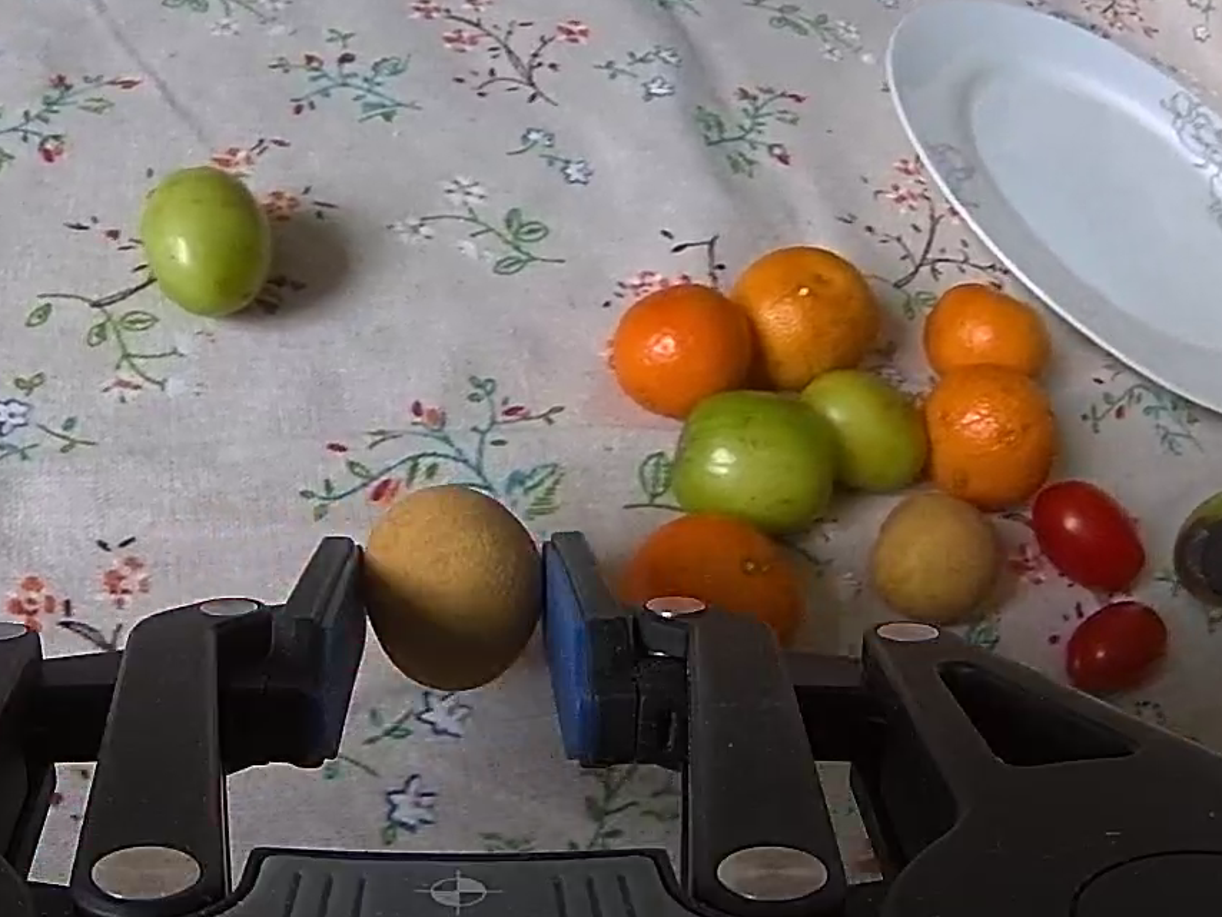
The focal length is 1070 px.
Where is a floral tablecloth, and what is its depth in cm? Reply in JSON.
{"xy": [232, 5], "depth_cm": 31.1}
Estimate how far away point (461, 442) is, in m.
0.22
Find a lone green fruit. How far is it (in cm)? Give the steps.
Location: (206, 241)
Endpoints: (183, 169), (232, 315)
Apparent size = √((232 - 183)² + (315 - 169)²) = 154 px
Actual size ≈ 3.3 cm
Distance from the camera = focal length × actual size / apparent size = 1070 × 3.3 / 154 = 22.9 cm
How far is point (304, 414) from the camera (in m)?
0.22
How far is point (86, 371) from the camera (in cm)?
21.3
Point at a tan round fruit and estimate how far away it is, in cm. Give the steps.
Location: (454, 584)
Endpoints: (451, 485), (451, 691)
Apparent size = 691 - 485 = 206 px
Actual size ≈ 2.9 cm
Distance from the camera = focal length × actual size / apparent size = 1070 × 2.9 / 206 = 15.1 cm
